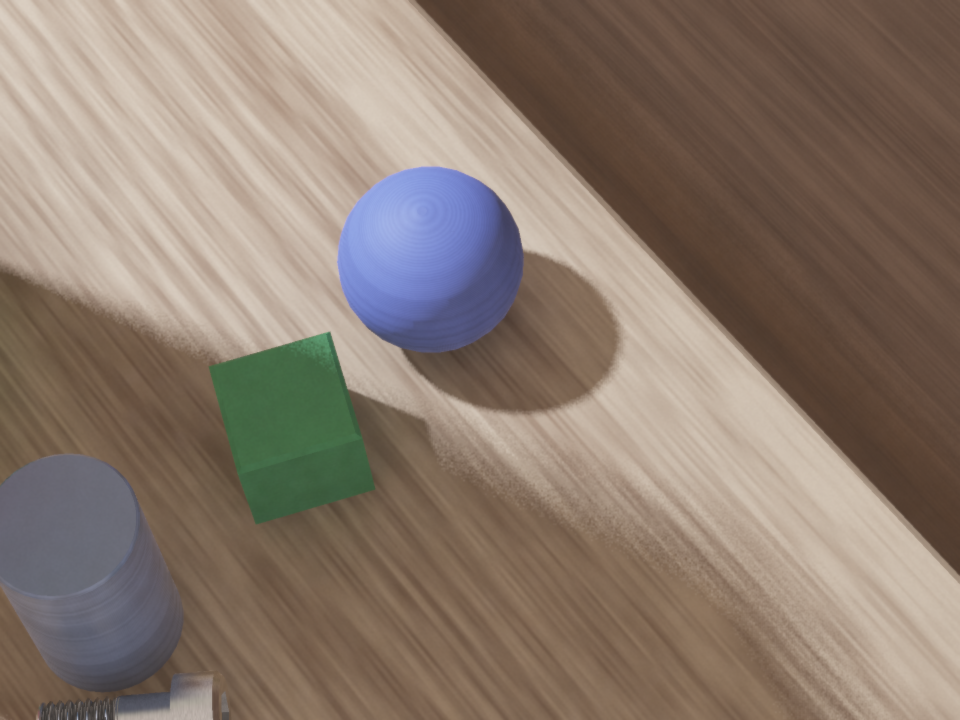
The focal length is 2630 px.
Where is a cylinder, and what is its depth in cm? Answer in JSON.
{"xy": [86, 573], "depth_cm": 50.1}
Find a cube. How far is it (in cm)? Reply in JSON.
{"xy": [292, 428], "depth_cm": 53.9}
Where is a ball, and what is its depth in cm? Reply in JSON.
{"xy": [430, 259], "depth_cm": 54.3}
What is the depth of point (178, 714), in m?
0.519
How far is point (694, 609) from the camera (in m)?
0.542
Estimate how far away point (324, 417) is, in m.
0.539
